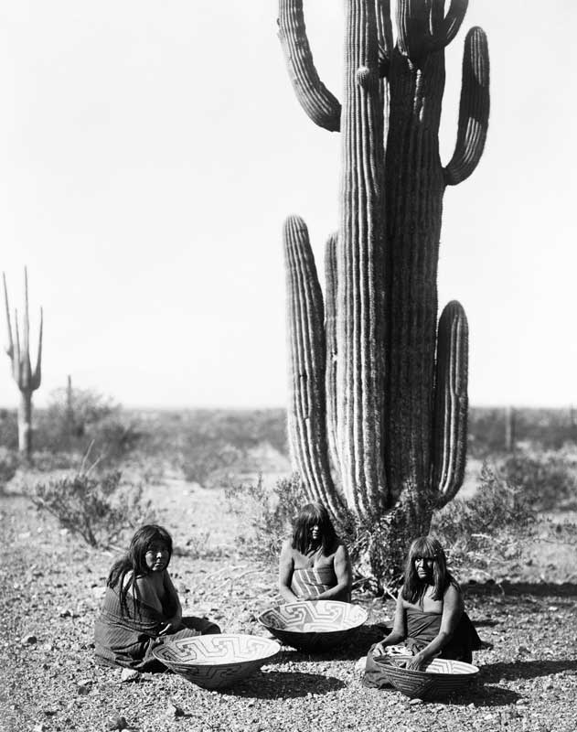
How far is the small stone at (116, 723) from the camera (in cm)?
446.1
